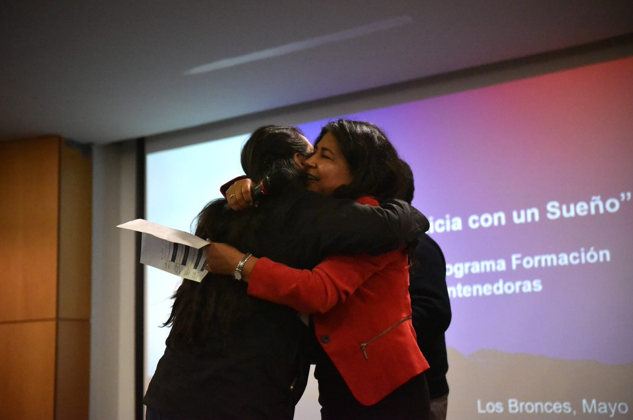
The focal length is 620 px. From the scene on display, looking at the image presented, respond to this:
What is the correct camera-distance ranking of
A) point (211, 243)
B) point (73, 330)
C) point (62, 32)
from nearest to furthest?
point (211, 243) → point (62, 32) → point (73, 330)

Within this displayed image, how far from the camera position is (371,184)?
4.80ft

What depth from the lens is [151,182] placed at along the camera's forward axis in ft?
16.6

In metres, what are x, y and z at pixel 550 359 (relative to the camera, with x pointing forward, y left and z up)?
(3.62, -1.37, -0.87)

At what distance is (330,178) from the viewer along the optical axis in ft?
4.86

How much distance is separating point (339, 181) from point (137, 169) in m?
4.02

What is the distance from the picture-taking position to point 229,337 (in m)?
1.26

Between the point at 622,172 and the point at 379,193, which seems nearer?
the point at 379,193

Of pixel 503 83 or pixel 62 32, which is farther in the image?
pixel 503 83

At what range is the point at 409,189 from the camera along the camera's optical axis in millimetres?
1618

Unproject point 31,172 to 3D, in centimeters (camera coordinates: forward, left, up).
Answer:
(495, 227, 30)

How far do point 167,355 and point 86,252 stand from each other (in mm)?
3998

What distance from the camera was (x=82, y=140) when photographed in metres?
5.10

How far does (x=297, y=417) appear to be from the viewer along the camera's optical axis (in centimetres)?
427

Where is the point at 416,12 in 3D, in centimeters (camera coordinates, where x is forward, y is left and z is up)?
(330, -53, 105)

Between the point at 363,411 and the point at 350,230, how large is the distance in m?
0.39

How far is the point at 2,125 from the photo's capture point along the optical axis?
15.4ft

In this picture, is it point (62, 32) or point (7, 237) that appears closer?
point (62, 32)

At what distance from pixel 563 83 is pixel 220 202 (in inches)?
121

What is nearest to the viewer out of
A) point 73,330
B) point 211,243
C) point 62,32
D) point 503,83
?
point 211,243

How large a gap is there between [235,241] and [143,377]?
3.86m

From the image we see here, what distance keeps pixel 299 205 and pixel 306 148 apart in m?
0.27

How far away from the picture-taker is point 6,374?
4.69m
